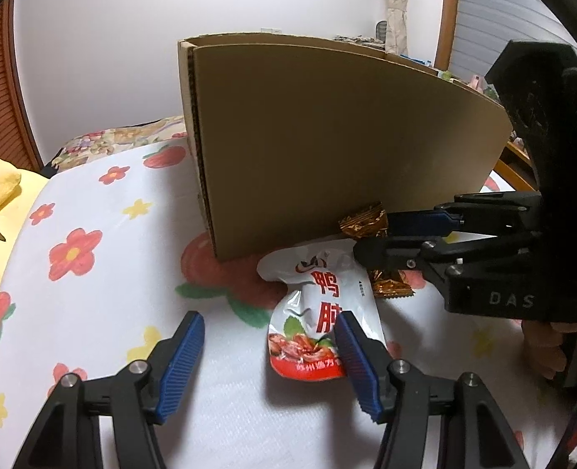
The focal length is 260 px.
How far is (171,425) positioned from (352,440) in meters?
0.08

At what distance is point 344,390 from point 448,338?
0.07 m

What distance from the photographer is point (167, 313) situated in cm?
11.4

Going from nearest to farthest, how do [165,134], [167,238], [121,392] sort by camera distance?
[121,392]
[167,238]
[165,134]

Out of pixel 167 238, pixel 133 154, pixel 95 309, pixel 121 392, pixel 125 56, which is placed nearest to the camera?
pixel 121 392

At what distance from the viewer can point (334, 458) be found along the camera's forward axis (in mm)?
74

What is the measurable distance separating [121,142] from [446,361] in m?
1.15

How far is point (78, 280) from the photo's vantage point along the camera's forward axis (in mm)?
117

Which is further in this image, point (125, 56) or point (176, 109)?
point (176, 109)

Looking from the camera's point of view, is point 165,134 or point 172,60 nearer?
point 165,134

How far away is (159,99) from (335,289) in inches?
78.93

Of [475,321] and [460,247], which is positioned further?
[475,321]

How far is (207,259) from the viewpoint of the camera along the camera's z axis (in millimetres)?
142

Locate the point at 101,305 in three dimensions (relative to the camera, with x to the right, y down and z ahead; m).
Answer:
(-0.103, 0.038, 0.109)

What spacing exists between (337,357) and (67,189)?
269mm

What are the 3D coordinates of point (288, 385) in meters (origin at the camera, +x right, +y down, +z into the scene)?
(0.001, 0.065, 0.097)

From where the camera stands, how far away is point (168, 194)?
0.18 meters

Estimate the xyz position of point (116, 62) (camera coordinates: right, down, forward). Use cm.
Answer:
(-115.4, -122.7, 116.7)

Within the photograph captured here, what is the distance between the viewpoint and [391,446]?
4.2cm

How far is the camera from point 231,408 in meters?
0.09

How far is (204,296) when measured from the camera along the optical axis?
0.407ft

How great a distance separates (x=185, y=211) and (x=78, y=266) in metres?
0.09

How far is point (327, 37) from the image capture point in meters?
1.66
